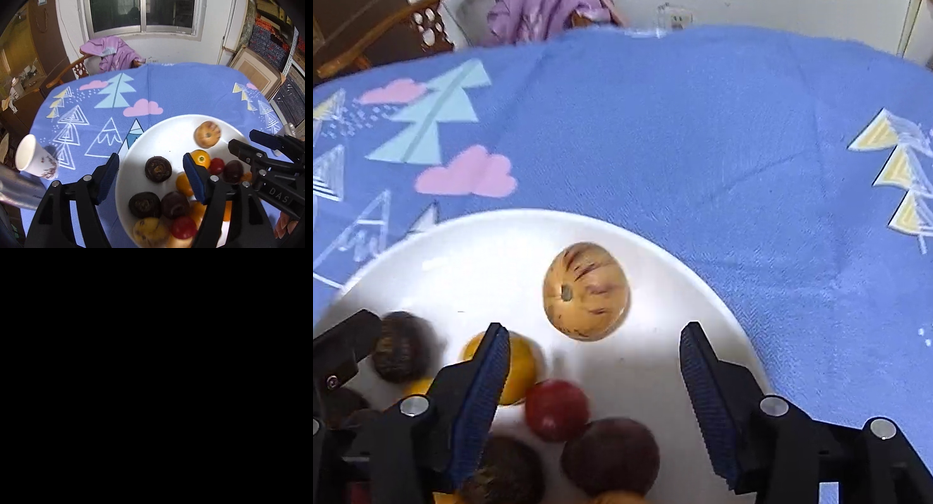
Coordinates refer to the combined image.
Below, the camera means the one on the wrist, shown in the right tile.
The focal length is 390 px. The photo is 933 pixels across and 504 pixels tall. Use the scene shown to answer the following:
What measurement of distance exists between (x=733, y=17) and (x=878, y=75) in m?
0.872

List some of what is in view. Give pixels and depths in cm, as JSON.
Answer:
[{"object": "tan striped fruit", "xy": [587, 292], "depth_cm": 17.4}, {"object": "wide white plate", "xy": [468, 257], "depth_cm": 20.8}]

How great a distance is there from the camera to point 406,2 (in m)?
0.955

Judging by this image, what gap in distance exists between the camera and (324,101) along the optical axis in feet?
1.193

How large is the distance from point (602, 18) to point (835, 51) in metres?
0.405

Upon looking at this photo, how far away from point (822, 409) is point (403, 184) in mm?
327

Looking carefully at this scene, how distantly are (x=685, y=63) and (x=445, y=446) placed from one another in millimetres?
348

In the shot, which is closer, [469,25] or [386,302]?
[386,302]

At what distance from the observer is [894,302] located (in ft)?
0.658

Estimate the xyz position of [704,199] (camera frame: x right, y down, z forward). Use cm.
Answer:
(5.3, -3.4, 24.8)

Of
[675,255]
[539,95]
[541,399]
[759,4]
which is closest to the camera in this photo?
[541,399]

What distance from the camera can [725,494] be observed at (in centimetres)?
14.4

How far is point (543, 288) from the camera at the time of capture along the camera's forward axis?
188 mm

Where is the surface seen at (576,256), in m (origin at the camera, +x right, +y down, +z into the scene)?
(-0.022, 0.002, 0.185)

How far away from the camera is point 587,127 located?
0.286 metres

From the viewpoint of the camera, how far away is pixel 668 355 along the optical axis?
18.4cm

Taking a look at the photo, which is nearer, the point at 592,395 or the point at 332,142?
the point at 592,395

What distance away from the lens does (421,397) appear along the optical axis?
74 millimetres
